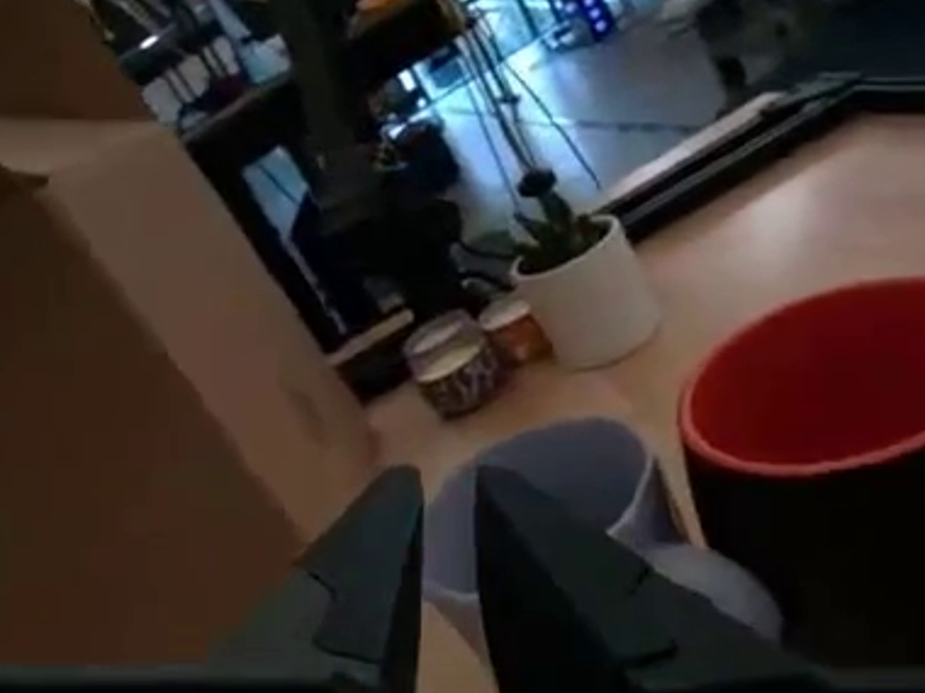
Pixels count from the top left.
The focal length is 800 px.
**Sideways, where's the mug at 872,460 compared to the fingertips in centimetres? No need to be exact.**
right: 10cm

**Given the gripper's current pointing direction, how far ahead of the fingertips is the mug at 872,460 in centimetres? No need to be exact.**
6cm

